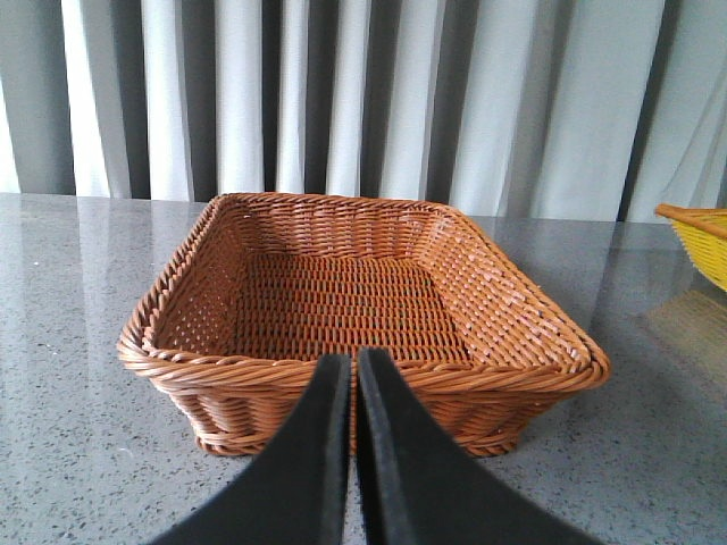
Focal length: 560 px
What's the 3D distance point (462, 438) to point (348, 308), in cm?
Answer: Around 17.7 centimeters, point to point.
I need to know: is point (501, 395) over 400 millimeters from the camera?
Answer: no
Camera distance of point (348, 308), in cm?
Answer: The camera is 45.0 centimeters from point (348, 308).
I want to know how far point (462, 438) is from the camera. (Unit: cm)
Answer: 29.4 centimeters or so.
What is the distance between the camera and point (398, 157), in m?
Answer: Around 0.791 meters.
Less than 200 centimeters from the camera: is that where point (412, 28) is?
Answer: yes
